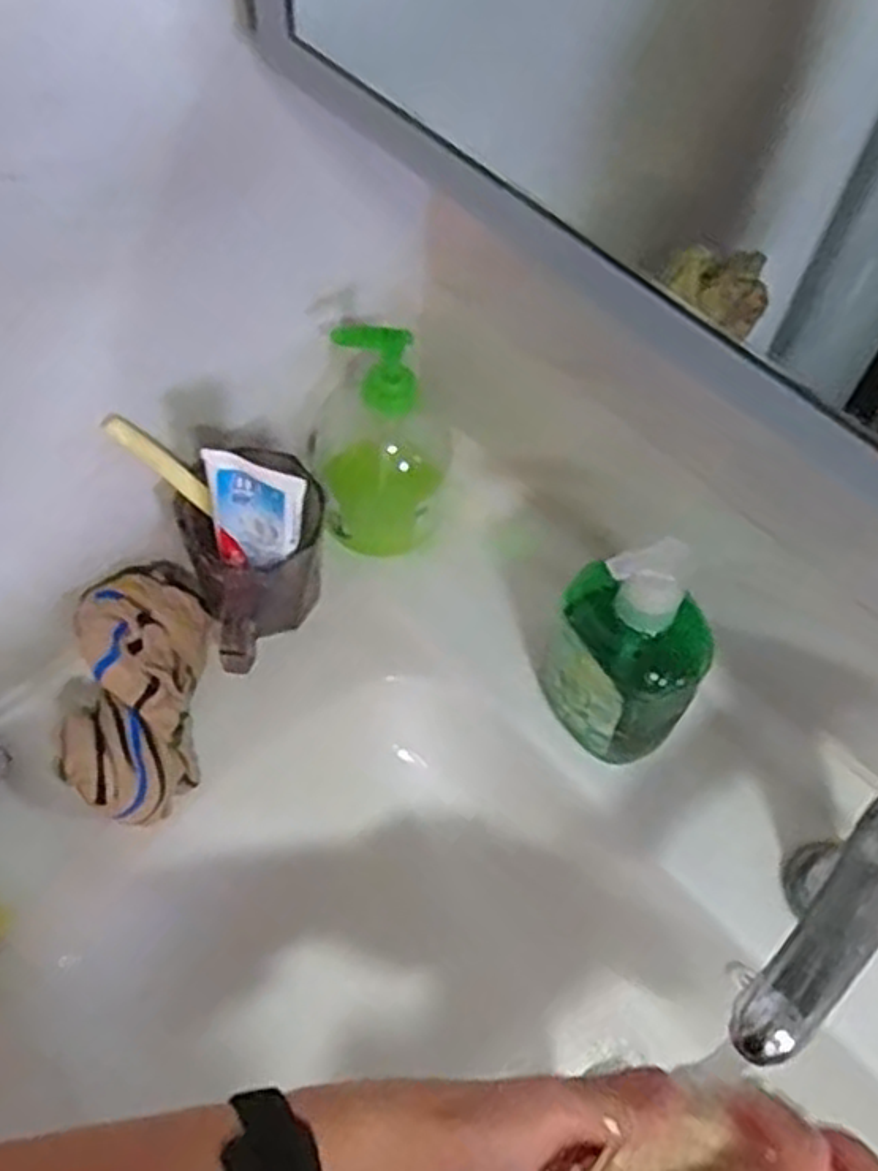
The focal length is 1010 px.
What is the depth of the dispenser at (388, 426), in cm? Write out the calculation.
Edges: (402, 327), (362, 554)
Actual span ≈ 13.5 cm
Apparent span = sqrt((402 - 362)^2 + (554 - 327)^2) = 230 px
Distance from the camera = focal length * actual span / apparent span = 1010 * 13.5 / 230 = 59.3 cm
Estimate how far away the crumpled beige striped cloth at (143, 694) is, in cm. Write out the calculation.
Edges: (144, 563), (122, 823)
Actual span ≈ 14.6 cm
Apparent span = sqrt((144 - 122)^2 + (823 - 563)^2) = 261 px
Distance from the camera = focal length * actual span / apparent span = 1010 * 14.6 / 261 = 56.5 cm
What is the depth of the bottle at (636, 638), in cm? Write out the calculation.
Edges: (626, 550), (626, 764)
Actual span ≈ 11.3 cm
Apparent span = 764 - 550 = 214 px
Distance from the camera = focal length * actual span / apparent span = 1010 * 11.3 / 214 = 53.3 cm
